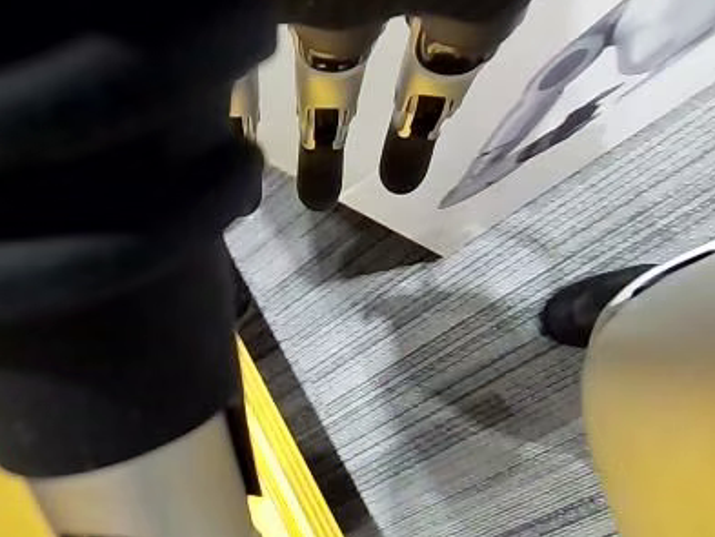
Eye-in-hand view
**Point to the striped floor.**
(446,383)

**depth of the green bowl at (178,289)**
not found

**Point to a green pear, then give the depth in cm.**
no green pear in view

